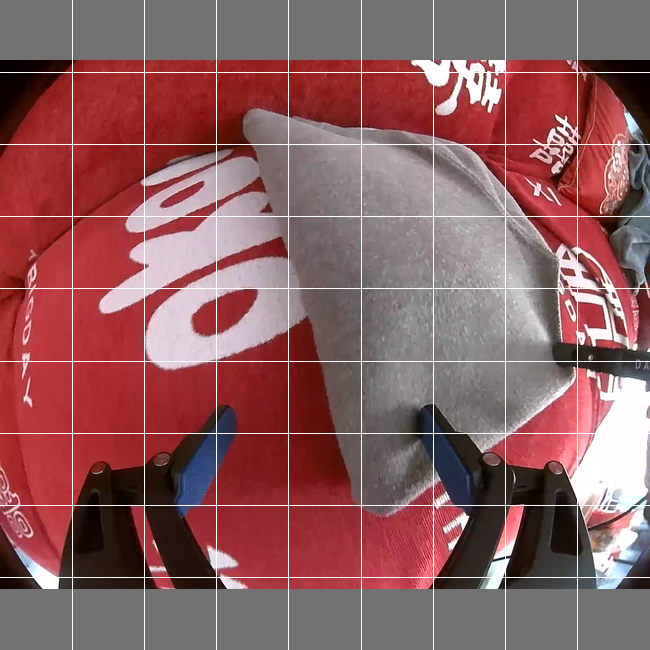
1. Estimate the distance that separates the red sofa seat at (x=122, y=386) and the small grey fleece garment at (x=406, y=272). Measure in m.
0.187 m
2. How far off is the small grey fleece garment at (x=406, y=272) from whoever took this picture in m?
0.117 m
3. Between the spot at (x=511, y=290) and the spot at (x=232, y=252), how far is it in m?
0.190 m
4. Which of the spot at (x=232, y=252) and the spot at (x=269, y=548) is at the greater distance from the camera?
The spot at (x=232, y=252)
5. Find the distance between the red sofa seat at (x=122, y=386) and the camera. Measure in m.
0.124 m
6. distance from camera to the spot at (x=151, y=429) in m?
0.120 m
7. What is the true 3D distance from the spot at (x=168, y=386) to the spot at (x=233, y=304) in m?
0.066 m
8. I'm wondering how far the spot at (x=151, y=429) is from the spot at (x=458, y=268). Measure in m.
0.205 m
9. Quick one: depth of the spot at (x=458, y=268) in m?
0.122 m
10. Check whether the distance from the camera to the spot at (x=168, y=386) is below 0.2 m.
Yes
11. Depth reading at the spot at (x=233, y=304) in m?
0.148 m
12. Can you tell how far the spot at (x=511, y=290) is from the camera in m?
0.129 m
